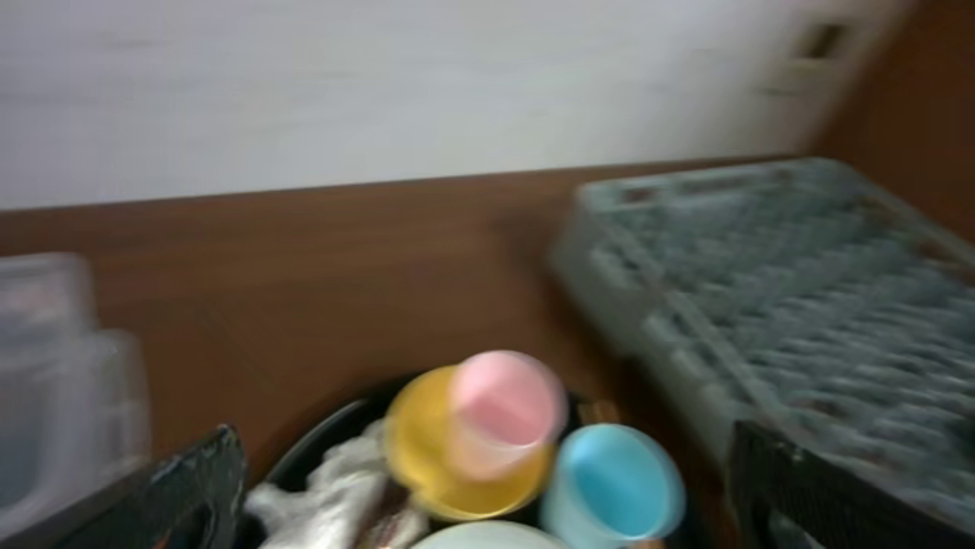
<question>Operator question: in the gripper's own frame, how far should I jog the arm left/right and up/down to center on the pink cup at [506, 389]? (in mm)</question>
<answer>13 mm to the right / 160 mm down.</answer>
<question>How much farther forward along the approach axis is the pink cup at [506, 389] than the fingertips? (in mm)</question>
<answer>215 mm.</answer>
